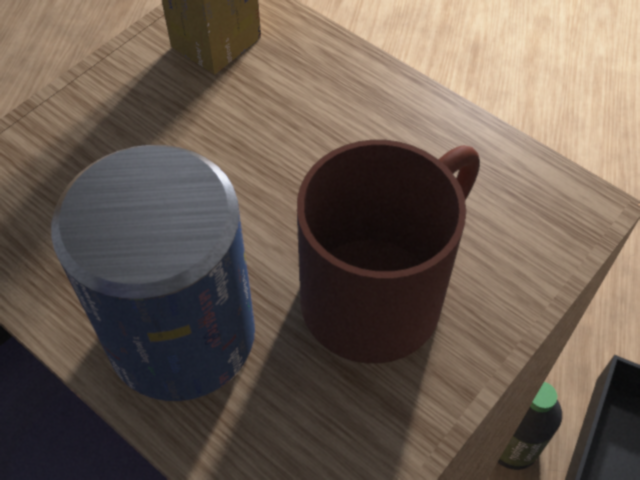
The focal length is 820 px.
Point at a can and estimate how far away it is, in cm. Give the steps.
Position in the image: (159, 268)
Opposite edges: (85, 311), (241, 232)
Apparent span = √((241 − 85)² + (311 − 232)²) = 175 px
Actual span ≈ 7.2 cm
Distance = focal length × actual span ÷ apparent span = 820 × 7.2 ÷ 175 = 33.7 cm
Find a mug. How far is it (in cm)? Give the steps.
Position in the image: (380, 231)
Opposite edges: (342, 357), (398, 142)
Apparent span = √((398 − 342)² + (357 − 142)²) = 222 px
Actual span ≈ 10.9 cm
Distance = focal length × actual span ÷ apparent span = 820 × 10.9 ÷ 222 = 40.3 cm
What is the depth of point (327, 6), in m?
1.44
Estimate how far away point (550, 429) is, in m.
0.90
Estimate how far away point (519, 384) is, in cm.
45.3
